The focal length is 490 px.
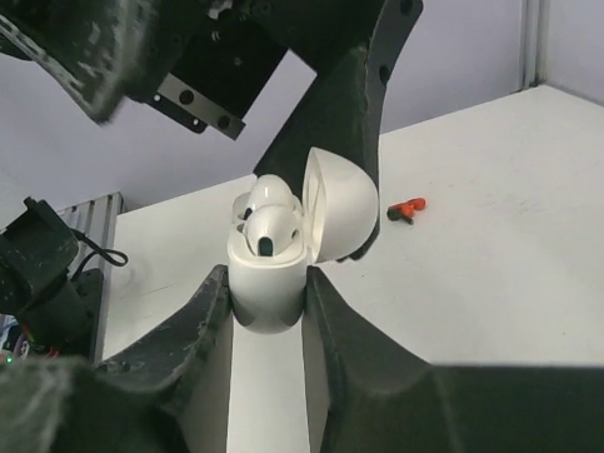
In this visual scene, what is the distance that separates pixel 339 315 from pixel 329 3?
140mm

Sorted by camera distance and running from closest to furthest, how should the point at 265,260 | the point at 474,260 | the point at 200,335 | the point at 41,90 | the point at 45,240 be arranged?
the point at 200,335 < the point at 265,260 < the point at 45,240 < the point at 474,260 < the point at 41,90

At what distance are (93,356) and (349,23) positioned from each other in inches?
16.08

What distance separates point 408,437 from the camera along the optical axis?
4.9cm

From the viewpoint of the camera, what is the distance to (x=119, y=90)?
0.302ft

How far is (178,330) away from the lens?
0.305ft

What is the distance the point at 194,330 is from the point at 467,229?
1.565ft

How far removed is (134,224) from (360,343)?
63.0cm

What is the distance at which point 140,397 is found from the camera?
0.04m

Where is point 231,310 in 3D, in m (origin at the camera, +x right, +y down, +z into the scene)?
(-0.018, 0.022, 0.126)

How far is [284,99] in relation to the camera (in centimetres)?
76.5

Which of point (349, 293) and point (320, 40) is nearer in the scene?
point (320, 40)

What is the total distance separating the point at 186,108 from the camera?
0.627 feet

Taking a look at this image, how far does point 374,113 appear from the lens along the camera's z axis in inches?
7.02

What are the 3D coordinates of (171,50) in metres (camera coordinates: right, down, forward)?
(-0.047, -0.063, 0.170)

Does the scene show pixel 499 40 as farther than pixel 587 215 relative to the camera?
Yes

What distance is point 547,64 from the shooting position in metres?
0.81

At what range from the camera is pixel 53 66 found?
4.35 inches

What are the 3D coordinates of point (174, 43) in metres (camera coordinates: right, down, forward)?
(-0.046, -0.066, 0.170)

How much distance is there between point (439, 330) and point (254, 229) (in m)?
0.34

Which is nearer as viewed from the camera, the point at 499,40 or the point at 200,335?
the point at 200,335

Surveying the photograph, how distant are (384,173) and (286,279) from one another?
0.56 meters

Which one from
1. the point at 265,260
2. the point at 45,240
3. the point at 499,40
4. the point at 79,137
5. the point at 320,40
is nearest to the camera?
the point at 265,260
